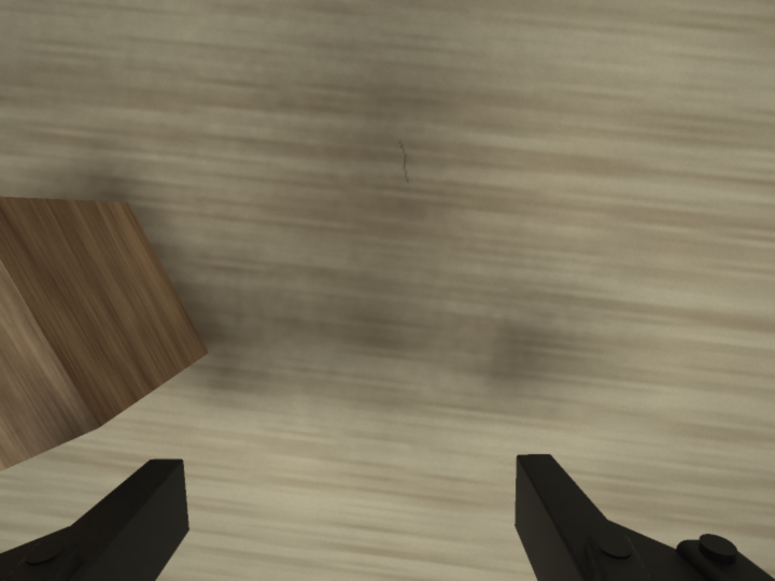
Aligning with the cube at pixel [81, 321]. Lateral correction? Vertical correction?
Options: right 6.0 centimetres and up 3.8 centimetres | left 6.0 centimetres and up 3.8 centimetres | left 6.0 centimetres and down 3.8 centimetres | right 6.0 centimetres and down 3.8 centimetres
left 6.0 centimetres and up 3.8 centimetres
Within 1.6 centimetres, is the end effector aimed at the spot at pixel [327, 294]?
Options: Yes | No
No
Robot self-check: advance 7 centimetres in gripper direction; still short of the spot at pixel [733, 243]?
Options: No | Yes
No
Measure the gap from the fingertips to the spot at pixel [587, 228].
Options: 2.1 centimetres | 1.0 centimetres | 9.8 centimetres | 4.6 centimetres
9.8 centimetres
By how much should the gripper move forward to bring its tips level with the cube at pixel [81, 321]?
0.5 centimetres.
